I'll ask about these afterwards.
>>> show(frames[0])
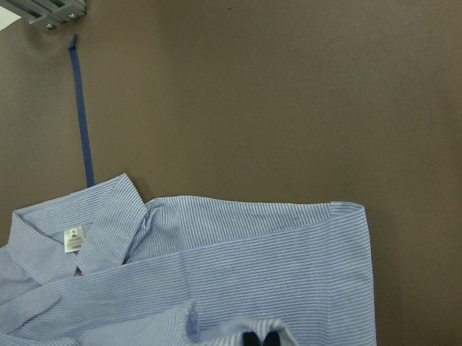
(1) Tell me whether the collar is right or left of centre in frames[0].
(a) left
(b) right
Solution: a
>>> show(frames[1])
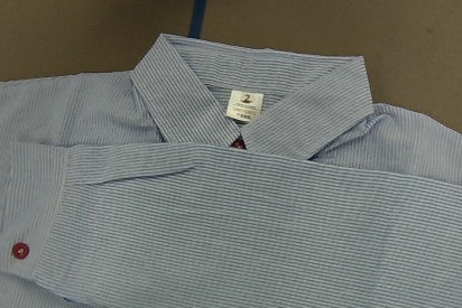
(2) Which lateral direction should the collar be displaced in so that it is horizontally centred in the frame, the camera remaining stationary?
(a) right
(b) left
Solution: b
